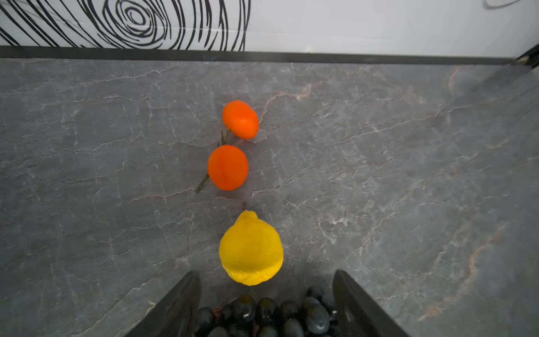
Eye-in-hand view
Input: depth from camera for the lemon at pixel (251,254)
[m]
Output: 0.147 m, roughly.
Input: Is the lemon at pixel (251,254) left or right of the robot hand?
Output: Easy: left.
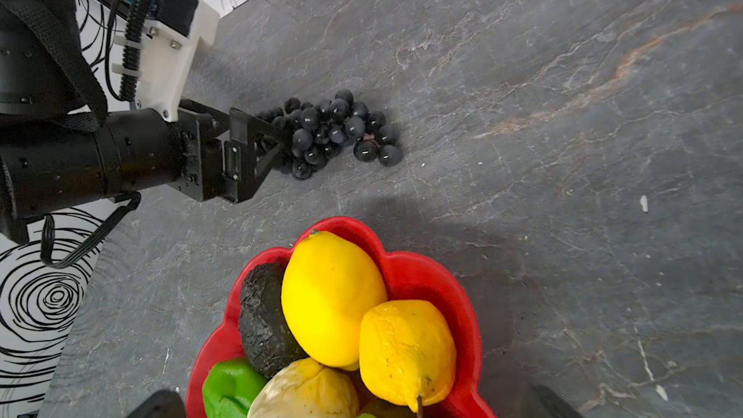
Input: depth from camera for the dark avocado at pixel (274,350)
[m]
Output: 0.252 m, roughly.
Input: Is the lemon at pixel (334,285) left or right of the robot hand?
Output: Easy: left.
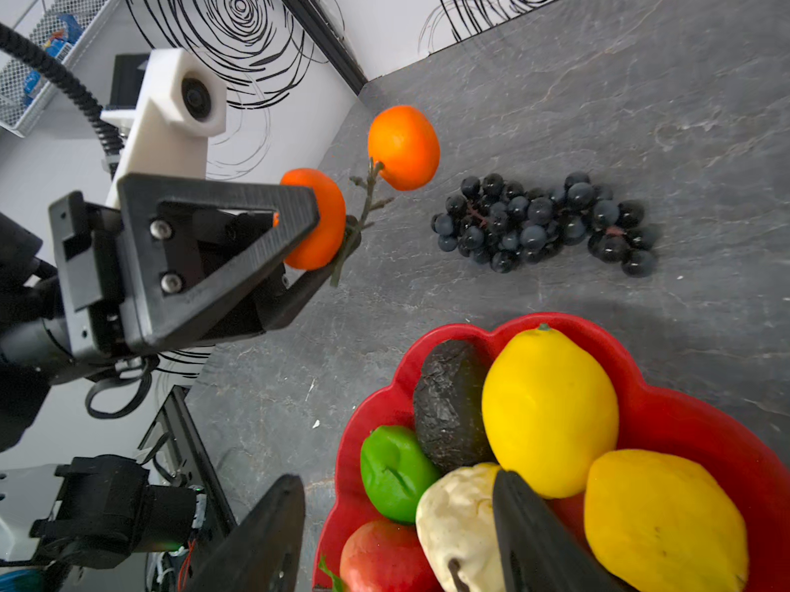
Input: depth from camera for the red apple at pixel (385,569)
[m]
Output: 0.191 m, roughly.
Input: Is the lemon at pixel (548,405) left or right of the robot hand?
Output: Easy: right.
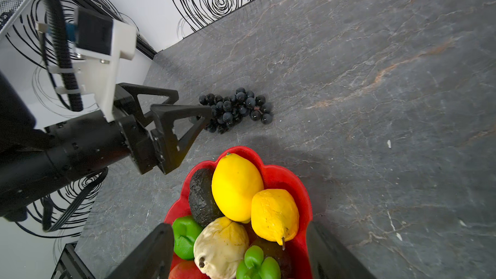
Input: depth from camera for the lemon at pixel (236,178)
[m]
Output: 0.231 m, roughly.
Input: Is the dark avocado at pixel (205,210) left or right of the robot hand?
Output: Easy: left.
